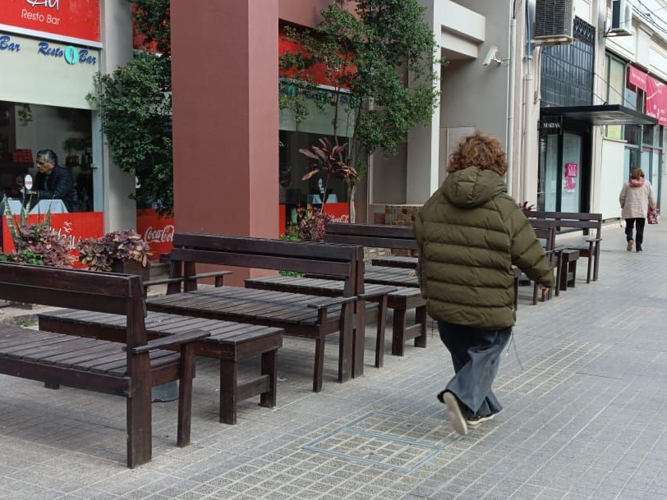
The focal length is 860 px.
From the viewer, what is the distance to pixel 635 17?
30.6m

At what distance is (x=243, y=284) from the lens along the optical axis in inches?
383

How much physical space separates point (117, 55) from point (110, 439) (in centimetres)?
784

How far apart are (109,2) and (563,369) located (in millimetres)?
7958

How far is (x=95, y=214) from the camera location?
11.7m

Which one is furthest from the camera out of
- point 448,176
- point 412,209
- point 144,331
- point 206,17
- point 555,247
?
point 412,209

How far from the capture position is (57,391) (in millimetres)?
6551

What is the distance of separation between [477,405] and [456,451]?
0.49 m

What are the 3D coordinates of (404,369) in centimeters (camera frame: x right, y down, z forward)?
(62, 103, 746)

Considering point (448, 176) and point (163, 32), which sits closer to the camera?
point (448, 176)

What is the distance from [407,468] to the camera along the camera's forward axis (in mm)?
4886

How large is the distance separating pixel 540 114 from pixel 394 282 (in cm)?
1496

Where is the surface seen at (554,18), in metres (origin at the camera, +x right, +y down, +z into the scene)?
(5.00, -5.22, 19.50)

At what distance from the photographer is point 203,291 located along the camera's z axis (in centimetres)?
759

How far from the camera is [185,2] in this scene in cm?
1092

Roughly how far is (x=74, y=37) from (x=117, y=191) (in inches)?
82.6

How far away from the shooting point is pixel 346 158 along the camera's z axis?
15.9m

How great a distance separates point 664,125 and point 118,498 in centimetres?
3810

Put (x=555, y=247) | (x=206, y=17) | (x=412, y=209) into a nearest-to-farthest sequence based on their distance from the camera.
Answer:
(x=206, y=17) → (x=555, y=247) → (x=412, y=209)

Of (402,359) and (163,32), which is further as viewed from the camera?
(163,32)

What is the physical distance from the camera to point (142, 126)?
1154 centimetres

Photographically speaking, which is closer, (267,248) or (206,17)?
(267,248)

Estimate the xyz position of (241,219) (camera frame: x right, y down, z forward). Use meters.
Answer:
(-1.11, -0.37, 10.53)
